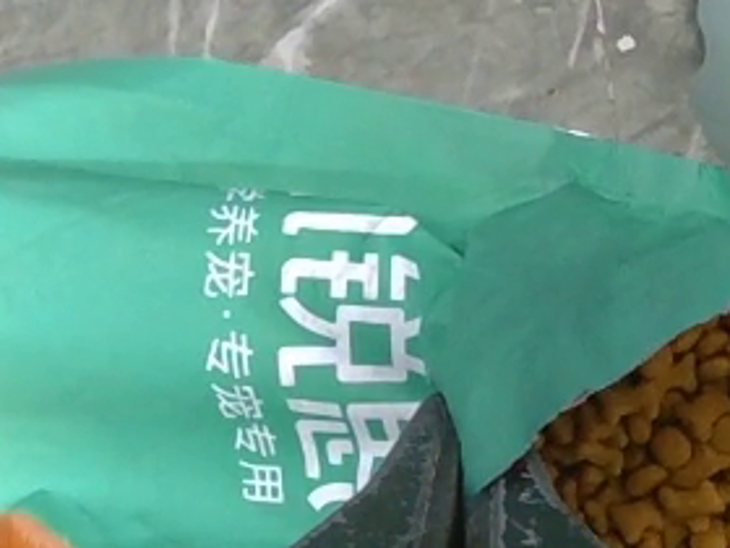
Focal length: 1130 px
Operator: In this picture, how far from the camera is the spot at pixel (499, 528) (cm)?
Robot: Around 9.7 cm.
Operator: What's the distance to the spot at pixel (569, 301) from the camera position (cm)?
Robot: Its depth is about 15.1 cm.
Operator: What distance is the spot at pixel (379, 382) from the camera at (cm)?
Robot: 17.3 cm.
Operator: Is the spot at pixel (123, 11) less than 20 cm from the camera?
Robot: No
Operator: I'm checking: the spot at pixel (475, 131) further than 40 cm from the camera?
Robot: No
